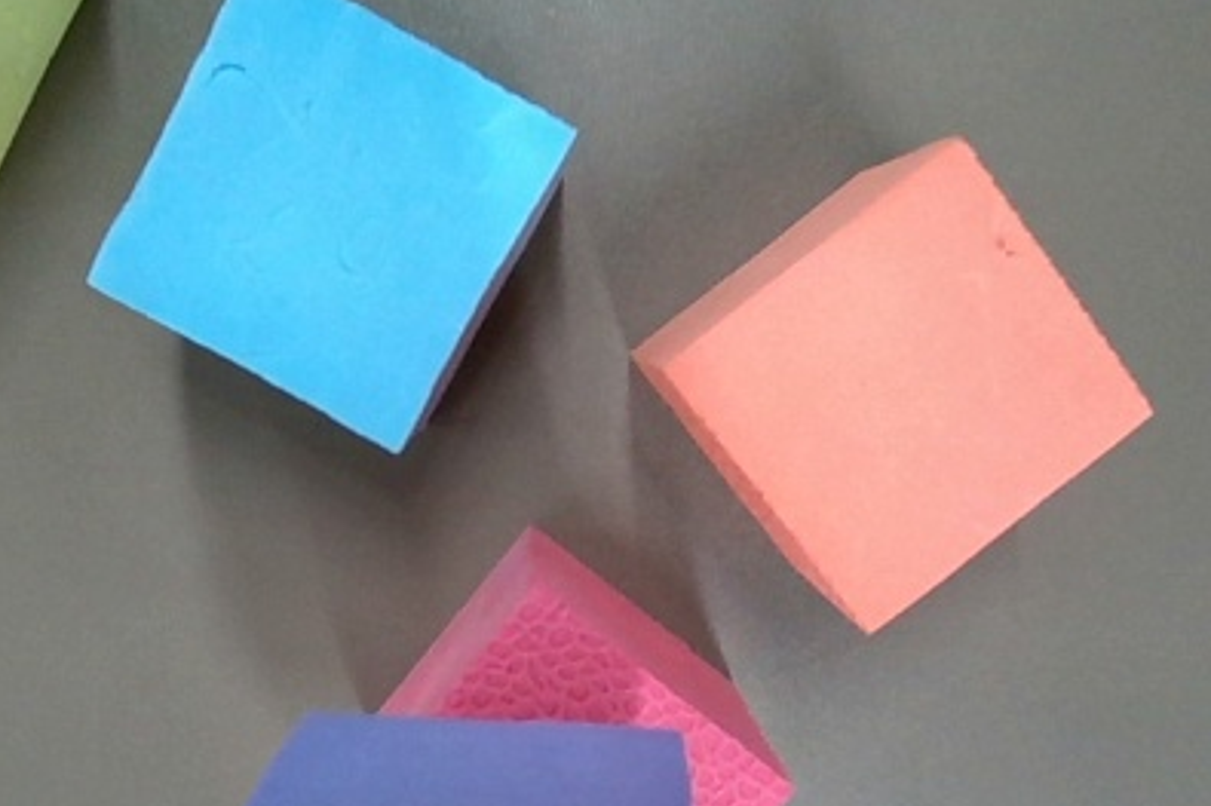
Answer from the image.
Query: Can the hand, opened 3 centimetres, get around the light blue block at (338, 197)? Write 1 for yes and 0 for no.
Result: 0
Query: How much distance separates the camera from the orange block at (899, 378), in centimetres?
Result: 19.9 centimetres
